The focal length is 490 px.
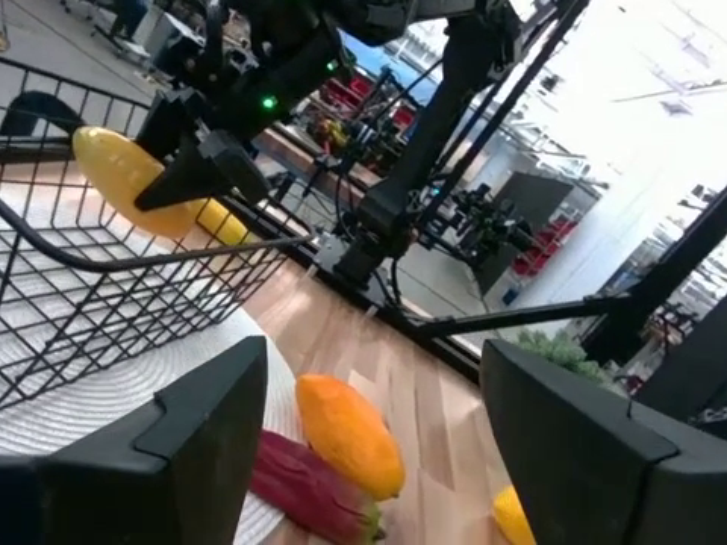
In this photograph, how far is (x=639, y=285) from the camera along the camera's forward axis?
701mm

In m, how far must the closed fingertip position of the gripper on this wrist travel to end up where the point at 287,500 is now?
0.241

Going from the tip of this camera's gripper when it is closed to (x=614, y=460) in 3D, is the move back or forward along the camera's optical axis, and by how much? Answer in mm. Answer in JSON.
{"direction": "back", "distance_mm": 44}

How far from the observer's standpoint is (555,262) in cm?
488.8

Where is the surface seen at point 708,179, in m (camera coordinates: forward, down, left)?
(4.263, -0.787, -2.909)

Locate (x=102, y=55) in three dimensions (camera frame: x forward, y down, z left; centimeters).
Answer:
(422.4, -192.9, 232.0)

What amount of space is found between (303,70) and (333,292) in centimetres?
38.6

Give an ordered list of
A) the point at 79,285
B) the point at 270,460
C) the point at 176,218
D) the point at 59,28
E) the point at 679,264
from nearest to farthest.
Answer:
1. the point at 270,460
2. the point at 79,285
3. the point at 176,218
4. the point at 679,264
5. the point at 59,28

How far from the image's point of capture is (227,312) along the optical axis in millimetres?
462

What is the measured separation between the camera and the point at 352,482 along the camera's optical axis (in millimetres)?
341

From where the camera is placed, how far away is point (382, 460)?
1.179ft

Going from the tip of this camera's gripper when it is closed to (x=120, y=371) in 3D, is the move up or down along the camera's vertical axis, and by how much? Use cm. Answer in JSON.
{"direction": "down", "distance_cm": 4.6}

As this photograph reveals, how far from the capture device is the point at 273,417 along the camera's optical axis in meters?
0.381

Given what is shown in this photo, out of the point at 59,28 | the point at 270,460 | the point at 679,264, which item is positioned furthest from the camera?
the point at 59,28

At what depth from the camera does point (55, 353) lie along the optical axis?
291 mm

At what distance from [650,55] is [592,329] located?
15.640 ft

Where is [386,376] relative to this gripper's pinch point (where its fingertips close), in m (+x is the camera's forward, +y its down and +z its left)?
(0.477, 0.104, -0.023)

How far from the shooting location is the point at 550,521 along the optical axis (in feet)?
0.267

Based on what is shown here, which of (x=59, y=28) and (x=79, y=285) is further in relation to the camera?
(x=59, y=28)

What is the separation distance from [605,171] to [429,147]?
185.05 inches

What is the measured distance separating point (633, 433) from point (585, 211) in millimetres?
5231

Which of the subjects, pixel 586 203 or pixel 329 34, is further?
pixel 586 203

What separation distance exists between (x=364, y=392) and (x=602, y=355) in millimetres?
402

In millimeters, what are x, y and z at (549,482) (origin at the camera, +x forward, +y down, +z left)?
(82, 35, -30)

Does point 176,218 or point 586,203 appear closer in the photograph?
point 176,218

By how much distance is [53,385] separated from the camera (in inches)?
10.63

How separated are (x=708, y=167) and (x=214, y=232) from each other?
4.979 metres
